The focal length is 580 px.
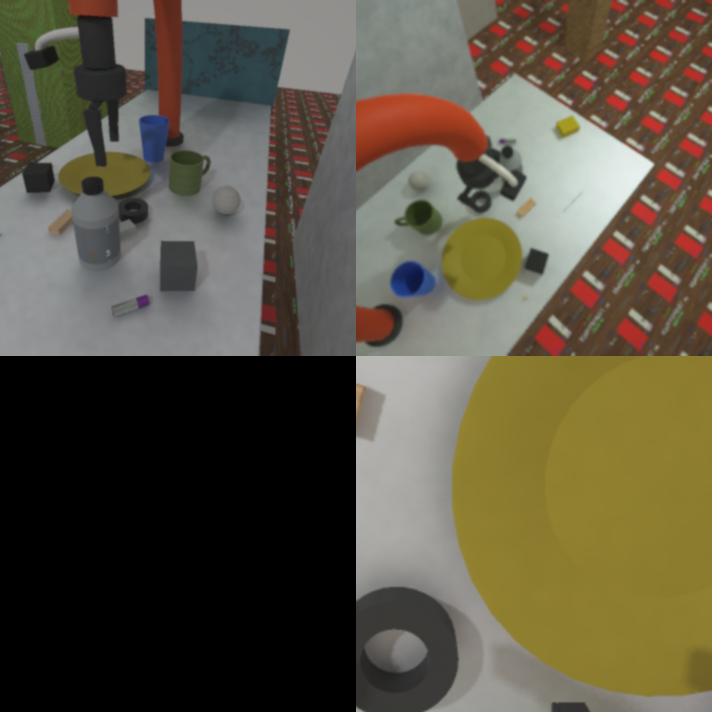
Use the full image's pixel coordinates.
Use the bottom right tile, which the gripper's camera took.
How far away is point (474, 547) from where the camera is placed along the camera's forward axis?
0.260m

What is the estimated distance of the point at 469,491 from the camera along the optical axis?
25.3 cm

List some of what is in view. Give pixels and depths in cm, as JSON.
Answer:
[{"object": "plate", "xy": [678, 466], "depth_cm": 28.3}]

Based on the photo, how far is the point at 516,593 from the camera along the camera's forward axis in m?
0.273

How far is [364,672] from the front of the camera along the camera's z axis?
269mm

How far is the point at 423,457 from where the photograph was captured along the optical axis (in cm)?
26.3

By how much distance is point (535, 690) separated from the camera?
1.003ft

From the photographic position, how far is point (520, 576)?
27.3 centimetres
